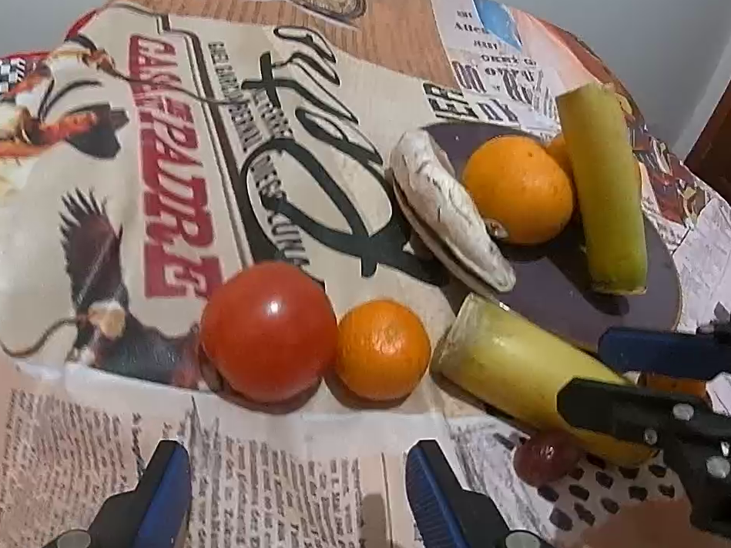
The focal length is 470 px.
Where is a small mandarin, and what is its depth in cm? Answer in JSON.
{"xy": [383, 350], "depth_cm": 16.3}
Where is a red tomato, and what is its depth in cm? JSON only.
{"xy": [267, 331], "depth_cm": 15.0}
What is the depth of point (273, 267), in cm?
16.3
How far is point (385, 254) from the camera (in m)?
0.215
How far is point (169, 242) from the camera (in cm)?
19.2
